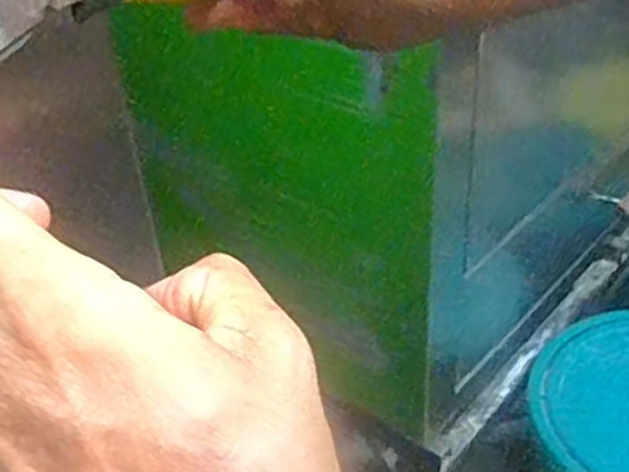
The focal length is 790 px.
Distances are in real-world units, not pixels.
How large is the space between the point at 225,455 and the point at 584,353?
3.681 feet

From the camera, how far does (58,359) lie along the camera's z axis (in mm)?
170

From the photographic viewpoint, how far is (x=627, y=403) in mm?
1136

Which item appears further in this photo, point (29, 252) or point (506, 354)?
point (506, 354)

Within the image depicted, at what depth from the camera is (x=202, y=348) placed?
18.2 cm

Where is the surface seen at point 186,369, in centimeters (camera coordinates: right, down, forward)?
(-2.8, 3.0, 17.6)

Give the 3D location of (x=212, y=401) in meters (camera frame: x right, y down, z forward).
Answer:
(-0.022, 0.037, 0.175)

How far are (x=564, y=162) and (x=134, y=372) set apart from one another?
4.029 feet

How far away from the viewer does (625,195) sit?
132.9 centimetres

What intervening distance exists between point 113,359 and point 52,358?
0.012 m

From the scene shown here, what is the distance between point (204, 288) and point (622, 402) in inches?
41.99

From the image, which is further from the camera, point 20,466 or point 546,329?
point 546,329

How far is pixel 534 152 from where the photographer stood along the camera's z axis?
4.284 ft

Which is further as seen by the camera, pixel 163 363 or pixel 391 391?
pixel 391 391

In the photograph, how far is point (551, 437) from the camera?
106.2cm

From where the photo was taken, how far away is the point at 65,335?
0.172m

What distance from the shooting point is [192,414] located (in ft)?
0.563

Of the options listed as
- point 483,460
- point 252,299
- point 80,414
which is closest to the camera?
point 80,414

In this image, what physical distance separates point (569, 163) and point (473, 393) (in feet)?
1.388

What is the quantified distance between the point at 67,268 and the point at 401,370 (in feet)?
3.279

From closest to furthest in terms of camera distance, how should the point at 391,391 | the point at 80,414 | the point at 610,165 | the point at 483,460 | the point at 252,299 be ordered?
the point at 80,414, the point at 252,299, the point at 391,391, the point at 610,165, the point at 483,460

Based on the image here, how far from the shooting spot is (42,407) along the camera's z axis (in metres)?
0.170

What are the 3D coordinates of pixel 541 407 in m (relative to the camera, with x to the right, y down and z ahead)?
(0.327, 0.247, 1.100)
